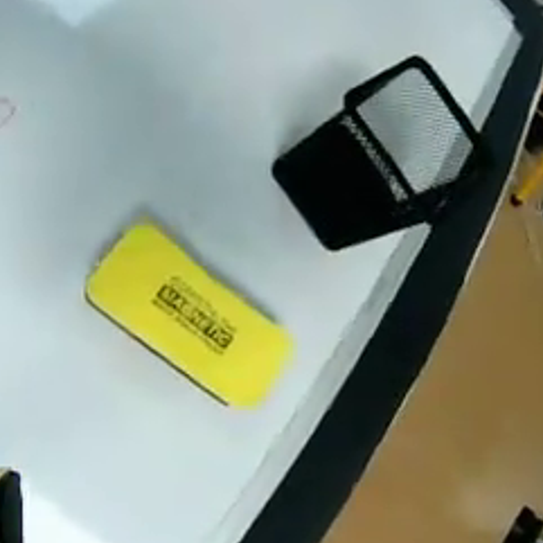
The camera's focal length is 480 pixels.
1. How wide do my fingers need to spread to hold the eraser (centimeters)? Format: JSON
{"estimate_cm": 5}
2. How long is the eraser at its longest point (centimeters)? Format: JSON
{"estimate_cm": 11}
